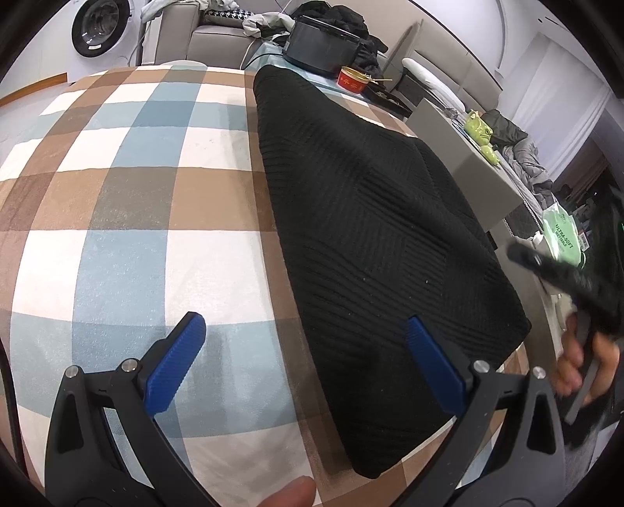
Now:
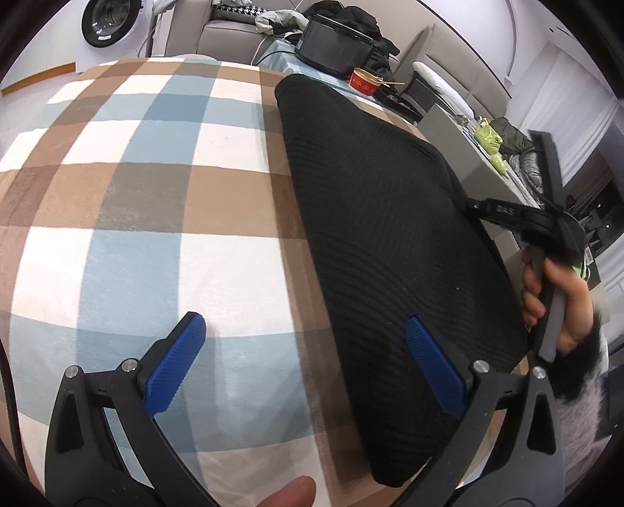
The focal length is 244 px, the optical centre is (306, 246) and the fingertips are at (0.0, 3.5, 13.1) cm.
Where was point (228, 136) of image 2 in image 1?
[212, 138]
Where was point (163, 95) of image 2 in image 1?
[151, 102]
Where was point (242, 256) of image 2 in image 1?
[224, 249]
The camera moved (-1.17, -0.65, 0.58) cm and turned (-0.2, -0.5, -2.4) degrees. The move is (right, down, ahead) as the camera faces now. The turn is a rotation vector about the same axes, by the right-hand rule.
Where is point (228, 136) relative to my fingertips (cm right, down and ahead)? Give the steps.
Match in image 1: (212, 138)
Lens distortion: too large to triangulate
Estimated depth: about 18.8 cm
Right of the camera: about -6.7 cm
Down from the camera: about -9.5 cm
From the fingertips = (right, down, depth) - fingertips = (-6.7, -9.5, 18.8) - (0.0, 3.5, 13.1) = (-6.7, -13.0, 5.7) cm
If I closed now, would that point be between the fingertips? no
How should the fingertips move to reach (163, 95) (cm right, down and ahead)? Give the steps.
Match in image 1: (151, 102)
Lens distortion: too large to triangulate
Estimated depth: about 19.0 cm
Right of the camera: about -15.2 cm
Down from the camera: about -16.2 cm
From the fingertips = (right, down, depth) - fingertips = (-15.2, -16.2, 19.0) - (0.0, 3.5, 13.1) = (-15.2, -19.7, 5.9) cm
If I closed now, would that point be between the fingertips? no
